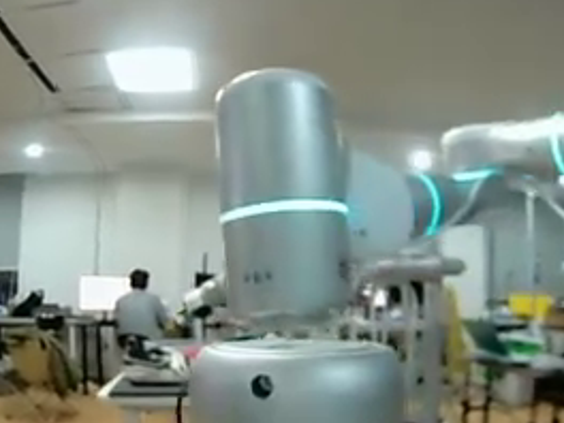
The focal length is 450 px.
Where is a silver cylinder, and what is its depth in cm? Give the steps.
Position in the image: (283, 159)
Edges: (222, 197), (345, 191)
Span in the image = sqrt((345 - 222)^2 + (197 - 191)^2) = 123 px
Actual span: about 9.4 cm
Distance from the camera = focal length * actual span / span in the image = 450 * 9.4 / 123 = 34.4 cm
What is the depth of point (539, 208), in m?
4.62
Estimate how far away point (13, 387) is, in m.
3.63
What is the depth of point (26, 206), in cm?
446.5
